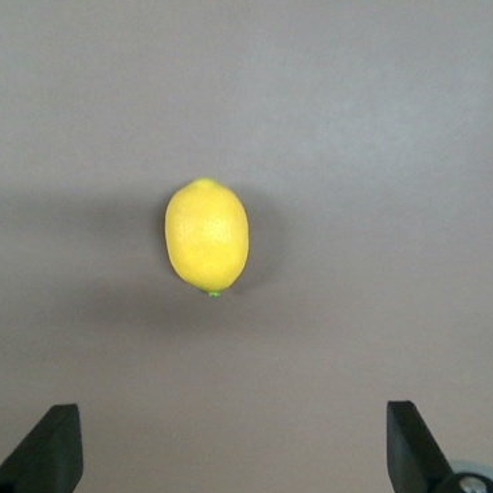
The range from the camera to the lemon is 36.0 centimetres.
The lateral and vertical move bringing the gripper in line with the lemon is 3.2 centimetres to the left and 3.9 centimetres up.
